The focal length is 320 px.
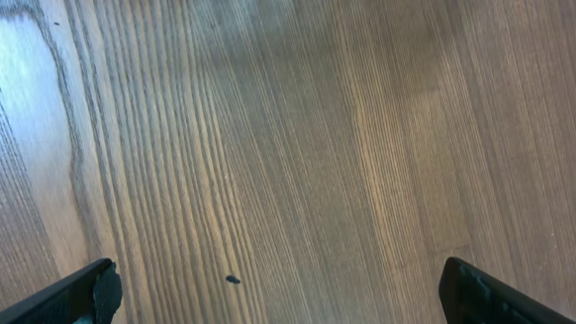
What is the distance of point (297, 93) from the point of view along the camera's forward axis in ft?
0.95

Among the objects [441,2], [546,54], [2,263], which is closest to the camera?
[2,263]

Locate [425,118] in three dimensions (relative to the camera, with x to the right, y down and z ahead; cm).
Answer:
(13.7, -4.4, 32.5)

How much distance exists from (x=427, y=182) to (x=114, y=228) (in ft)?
0.96

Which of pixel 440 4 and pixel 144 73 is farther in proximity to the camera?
pixel 440 4

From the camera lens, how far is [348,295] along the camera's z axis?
1.009 feet

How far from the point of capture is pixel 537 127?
1.186ft

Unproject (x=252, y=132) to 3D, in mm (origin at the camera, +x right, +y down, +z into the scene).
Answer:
(-31, -26, 281)

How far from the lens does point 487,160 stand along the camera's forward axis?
345 millimetres

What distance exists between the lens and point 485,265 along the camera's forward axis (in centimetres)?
34.7

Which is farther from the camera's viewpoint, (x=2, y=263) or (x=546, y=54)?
(x=546, y=54)

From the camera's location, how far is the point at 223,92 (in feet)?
0.90

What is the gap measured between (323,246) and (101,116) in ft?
0.72

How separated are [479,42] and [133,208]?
0.38 meters

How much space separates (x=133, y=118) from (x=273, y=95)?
0.12 metres

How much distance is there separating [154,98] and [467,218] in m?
0.33

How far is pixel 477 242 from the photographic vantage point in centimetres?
34.4

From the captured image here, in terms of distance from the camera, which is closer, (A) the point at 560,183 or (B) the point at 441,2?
(B) the point at 441,2

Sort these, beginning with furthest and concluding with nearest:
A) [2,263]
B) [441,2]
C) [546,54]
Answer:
[546,54] > [441,2] > [2,263]

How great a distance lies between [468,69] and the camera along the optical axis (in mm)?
337

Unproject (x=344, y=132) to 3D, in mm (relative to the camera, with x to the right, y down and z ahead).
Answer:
(53, -28, 303)

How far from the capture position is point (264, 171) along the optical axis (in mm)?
285

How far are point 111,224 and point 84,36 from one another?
0.15 meters
